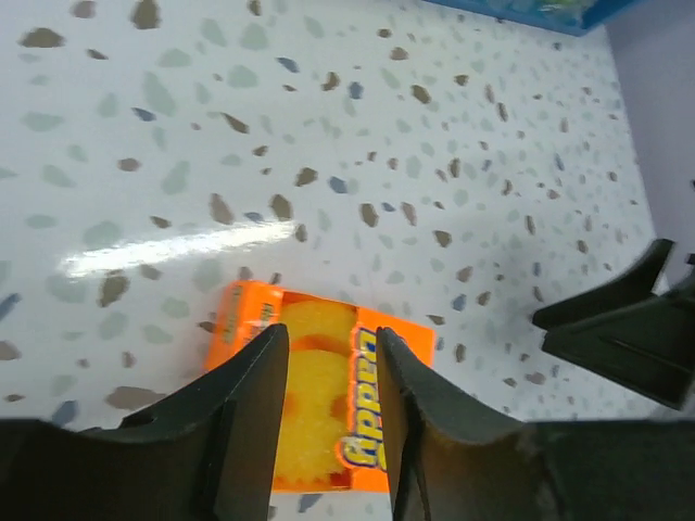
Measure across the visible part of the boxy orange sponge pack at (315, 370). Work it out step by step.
Actual size ≈ 10.4 cm
Endpoints: (286, 490), (333, 301)
Size in the image = √((333 - 286)² + (490 - 301)²) = 195 px
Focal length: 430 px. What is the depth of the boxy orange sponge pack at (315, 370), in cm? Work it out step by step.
Distance from the camera = focal length · actual size / size in the image = 430 · 10.4 / 195 = 22.9 cm
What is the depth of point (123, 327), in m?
0.221
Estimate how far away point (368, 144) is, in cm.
32.9
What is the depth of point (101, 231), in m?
0.221
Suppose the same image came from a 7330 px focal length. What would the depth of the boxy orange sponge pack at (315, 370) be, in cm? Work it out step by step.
Distance from the camera = focal length · actual size / size in the image = 7330 · 10.4 / 195 = 390.9 cm
